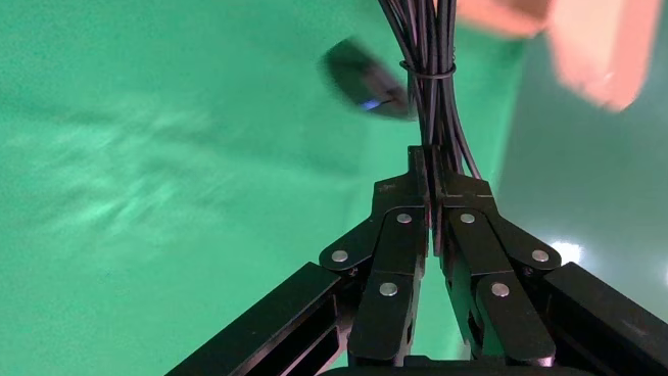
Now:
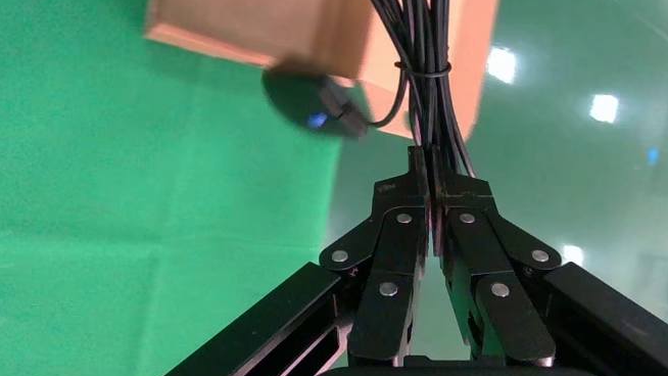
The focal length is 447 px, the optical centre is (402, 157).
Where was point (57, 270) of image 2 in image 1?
[281, 188]
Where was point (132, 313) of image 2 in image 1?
[336, 237]
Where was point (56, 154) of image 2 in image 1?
[286, 81]
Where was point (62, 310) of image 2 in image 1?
[283, 225]
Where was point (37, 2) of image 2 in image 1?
out of view
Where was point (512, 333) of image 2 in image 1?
on the gripper
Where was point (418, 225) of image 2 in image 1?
on the gripper
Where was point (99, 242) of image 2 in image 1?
[314, 166]
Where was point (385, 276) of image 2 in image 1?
on the gripper
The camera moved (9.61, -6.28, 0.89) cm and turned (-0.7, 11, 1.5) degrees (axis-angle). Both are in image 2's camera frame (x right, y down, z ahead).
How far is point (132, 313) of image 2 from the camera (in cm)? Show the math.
In image 1: (336, 237)
Lens distortion: small
Without the rotation = (336, 237) rotated by (0.7, -11, -1.5) degrees = (247, 238)
Parallax in x = 247 - 132 = 115 px
Pixels from centre = 247 - 402 = -155 px
Depth = (focal length × move right - pixels from centre × move ahead) / parallax = (447 × 9.61 - (-155) × 0.89) / 115 = (4295.67 - (-137.95)) / 115 = 4433.62 / 115 = 38.6 cm
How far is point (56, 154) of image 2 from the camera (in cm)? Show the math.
In image 1: (286, 81)
Lens distortion: small
Without the rotation = (286, 81) rotated by (0.7, -11, -1.5) degrees = (186, 74)
Parallax in x = 186 - 56 = 130 px
Pixels from centre = 186 - 402 = -216 px
Depth = (focal length × move right - pixels from centre × move ahead) / parallax = (447 × 9.61 - (-216) × 0.89) / 130 = (4295.67 - (-192.24)) / 130 = 4487.91 / 130 = 34.5 cm
